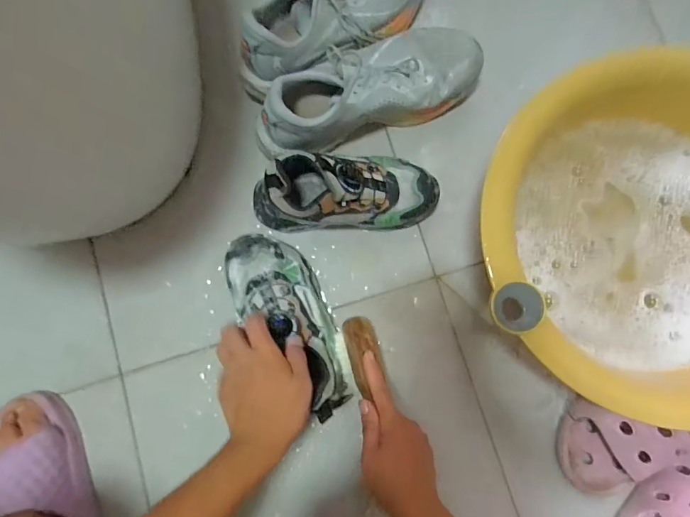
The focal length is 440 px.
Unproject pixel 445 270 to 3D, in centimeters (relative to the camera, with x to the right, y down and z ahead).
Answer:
(12.4, 1.5, 53.8)

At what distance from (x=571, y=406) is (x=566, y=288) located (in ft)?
0.48

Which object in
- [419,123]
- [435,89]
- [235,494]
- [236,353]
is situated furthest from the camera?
[419,123]

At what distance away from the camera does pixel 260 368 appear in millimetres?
404

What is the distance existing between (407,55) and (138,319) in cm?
46.3

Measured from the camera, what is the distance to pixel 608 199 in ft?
1.63

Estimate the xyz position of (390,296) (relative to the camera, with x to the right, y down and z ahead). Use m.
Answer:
(0.056, 0.047, 0.543)

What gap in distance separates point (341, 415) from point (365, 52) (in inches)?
17.21

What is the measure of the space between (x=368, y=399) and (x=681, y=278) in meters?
0.36

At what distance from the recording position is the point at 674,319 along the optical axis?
1.537 ft

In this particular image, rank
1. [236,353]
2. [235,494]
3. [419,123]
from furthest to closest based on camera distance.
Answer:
1. [419,123]
2. [236,353]
3. [235,494]

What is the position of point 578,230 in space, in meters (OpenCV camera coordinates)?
(0.263, -0.032, 0.491)

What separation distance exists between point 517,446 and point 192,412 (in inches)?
15.40

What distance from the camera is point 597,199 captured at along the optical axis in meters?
0.50

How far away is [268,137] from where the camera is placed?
1.698 feet

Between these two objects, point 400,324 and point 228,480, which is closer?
point 228,480

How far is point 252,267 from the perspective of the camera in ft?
1.63

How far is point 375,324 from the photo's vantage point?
53.6 cm

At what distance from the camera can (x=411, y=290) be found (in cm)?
54.1

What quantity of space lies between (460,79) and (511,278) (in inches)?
10.07

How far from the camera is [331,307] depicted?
1.770 feet

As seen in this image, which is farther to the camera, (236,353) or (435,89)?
(435,89)
